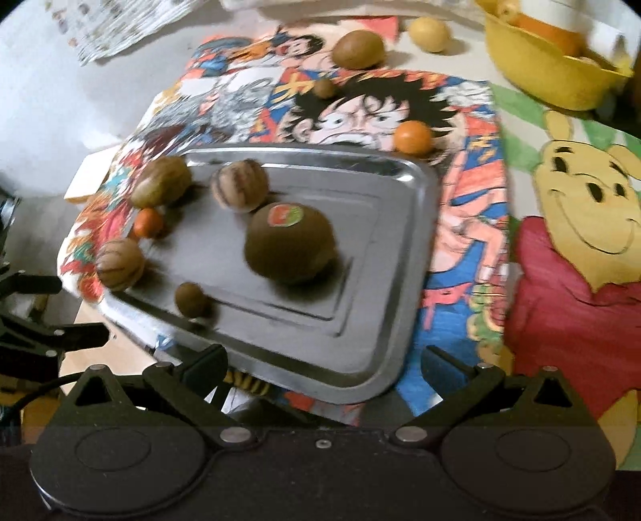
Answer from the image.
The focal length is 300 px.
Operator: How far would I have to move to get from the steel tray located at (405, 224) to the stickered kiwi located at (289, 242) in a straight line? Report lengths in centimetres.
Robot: 9.4 centimetres
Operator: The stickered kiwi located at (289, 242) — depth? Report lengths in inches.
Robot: 7.4 inches
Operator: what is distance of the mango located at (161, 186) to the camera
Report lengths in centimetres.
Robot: 26.0 centimetres
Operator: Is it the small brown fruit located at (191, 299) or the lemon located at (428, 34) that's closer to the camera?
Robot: the small brown fruit
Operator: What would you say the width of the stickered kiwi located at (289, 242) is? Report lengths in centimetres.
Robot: 6.5 centimetres
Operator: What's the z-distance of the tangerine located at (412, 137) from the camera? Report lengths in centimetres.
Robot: 22.9 centimetres
